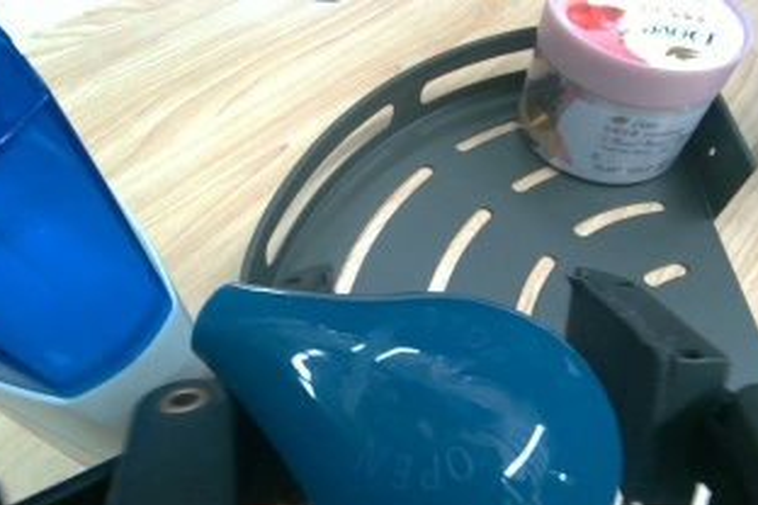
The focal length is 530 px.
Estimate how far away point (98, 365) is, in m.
0.075
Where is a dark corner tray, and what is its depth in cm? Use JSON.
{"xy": [387, 149], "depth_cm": 28.5}
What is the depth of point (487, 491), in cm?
6.5
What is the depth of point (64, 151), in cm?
6.2
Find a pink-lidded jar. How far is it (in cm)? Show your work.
Pixel: (632, 59)
Edge pixels: (523, 92), (717, 92)
Apparent span = 717 - 523 = 194 px
Physical span ≈ 9.1 cm
Distance = focal length · physical span / apparent span = 530 · 9.1 / 194 = 24.9 cm
